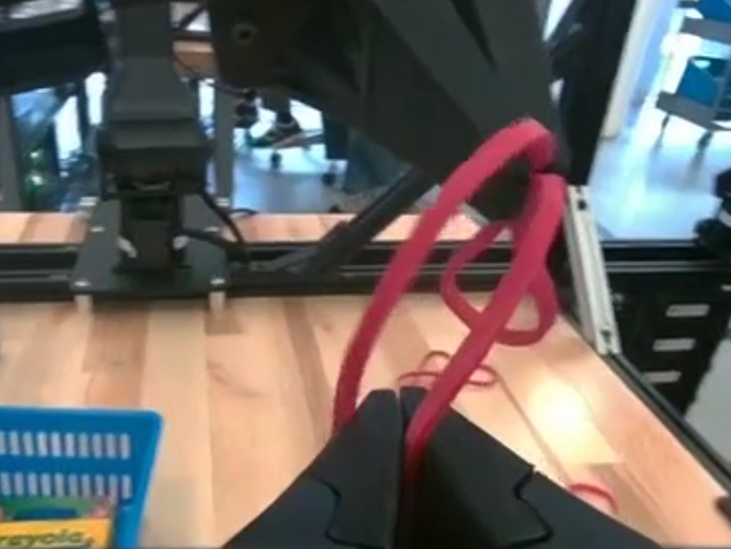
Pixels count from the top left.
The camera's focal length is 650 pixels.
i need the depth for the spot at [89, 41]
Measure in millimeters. 151 millimeters.
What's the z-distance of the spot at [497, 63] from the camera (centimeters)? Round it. 10 centimeters.
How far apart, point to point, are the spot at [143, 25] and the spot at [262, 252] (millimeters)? 222 millimeters.
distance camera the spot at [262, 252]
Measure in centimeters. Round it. 61 centimeters.
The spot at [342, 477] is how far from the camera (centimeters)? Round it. 7 centimeters.
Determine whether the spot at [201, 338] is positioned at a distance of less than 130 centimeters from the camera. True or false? True.
